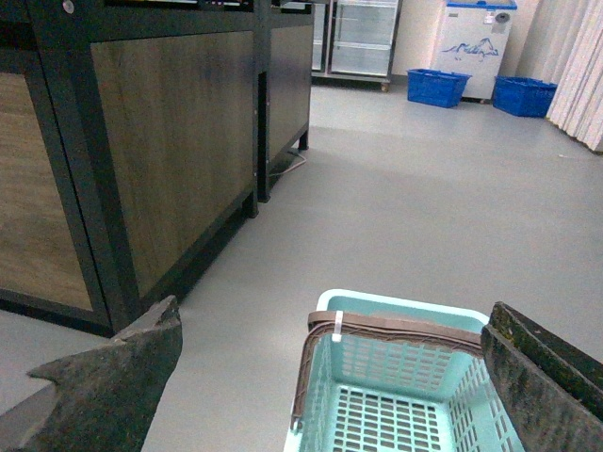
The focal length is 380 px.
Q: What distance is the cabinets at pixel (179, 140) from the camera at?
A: 0.771 m
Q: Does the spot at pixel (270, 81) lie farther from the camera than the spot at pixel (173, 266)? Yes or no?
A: yes
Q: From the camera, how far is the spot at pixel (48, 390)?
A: 0.063 m
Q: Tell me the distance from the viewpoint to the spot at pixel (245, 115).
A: 1.100 m
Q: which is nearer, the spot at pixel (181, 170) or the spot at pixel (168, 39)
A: the spot at pixel (168, 39)
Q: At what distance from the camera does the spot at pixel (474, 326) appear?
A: 0.637 m
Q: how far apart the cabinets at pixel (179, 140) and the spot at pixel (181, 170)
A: 0.064 m
